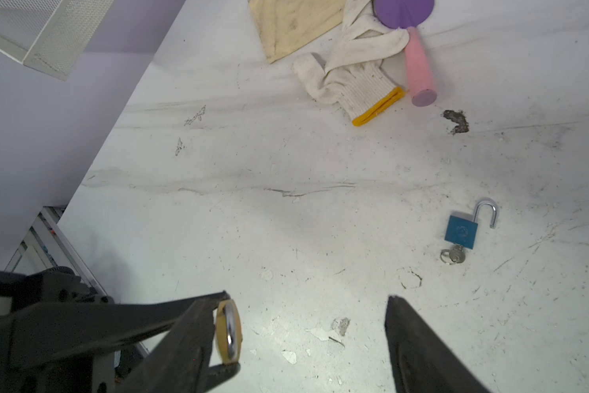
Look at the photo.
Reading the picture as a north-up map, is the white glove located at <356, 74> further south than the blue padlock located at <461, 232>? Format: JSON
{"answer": "no"}
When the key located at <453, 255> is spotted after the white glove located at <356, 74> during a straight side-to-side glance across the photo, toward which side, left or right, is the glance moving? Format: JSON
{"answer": "right"}
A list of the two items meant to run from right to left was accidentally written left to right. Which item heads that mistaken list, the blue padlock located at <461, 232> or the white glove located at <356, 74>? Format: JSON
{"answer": "the white glove"}
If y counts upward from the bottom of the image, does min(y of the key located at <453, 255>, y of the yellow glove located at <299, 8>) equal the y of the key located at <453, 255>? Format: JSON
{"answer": "yes"}
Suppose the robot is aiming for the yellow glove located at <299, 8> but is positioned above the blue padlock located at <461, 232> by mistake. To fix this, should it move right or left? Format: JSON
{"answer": "left"}
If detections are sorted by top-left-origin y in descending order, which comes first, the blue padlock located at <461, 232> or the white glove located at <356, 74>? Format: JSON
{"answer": "the blue padlock"}
